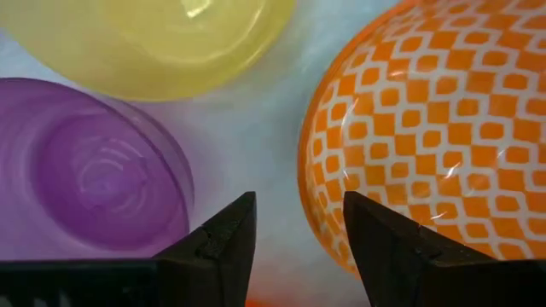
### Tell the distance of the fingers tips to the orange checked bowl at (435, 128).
0.088 meters.

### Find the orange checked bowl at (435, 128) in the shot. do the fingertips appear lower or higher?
Lower.

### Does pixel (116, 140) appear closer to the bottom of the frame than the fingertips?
No.

